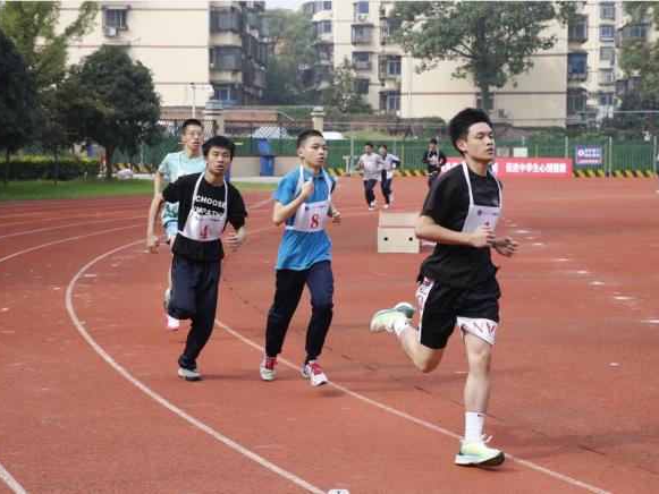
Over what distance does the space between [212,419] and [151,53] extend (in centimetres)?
6927

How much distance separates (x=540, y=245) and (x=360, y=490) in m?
15.6

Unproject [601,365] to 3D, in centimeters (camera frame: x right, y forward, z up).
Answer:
(215, 943, -94)

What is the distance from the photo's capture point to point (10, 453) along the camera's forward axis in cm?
663

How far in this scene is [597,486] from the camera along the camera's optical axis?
596 cm

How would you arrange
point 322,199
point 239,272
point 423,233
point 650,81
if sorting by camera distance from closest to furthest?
point 423,233, point 322,199, point 239,272, point 650,81

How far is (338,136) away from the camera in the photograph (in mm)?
66061

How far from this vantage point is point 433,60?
7964 centimetres

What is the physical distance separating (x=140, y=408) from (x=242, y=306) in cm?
538

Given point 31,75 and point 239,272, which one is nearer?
point 239,272

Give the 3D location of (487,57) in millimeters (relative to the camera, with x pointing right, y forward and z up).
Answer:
(9907, 74931, 11939)

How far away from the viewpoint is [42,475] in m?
6.18

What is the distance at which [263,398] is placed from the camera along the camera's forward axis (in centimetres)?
820

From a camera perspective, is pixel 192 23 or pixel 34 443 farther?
pixel 192 23

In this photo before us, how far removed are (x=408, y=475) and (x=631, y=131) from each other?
6545cm

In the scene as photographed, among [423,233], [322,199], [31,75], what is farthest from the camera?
[31,75]

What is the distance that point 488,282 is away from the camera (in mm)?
6525

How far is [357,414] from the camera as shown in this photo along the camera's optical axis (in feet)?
25.3

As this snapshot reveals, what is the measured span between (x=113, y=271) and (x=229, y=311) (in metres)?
4.57

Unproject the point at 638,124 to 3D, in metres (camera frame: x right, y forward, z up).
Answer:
(19.84, 76.61, 7.91)

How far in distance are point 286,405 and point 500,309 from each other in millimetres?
5328

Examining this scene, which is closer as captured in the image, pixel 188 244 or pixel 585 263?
pixel 188 244

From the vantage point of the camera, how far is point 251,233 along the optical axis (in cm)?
2465
